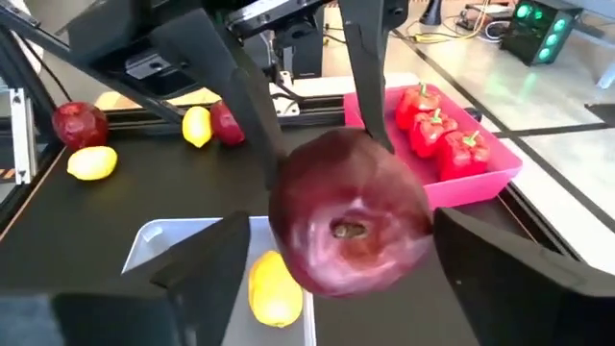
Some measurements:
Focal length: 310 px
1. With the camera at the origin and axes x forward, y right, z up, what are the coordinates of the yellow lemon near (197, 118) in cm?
(54.3, -19.1, 9.4)
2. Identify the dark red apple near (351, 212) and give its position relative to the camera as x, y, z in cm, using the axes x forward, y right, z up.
(10.3, 1.4, -1.3)
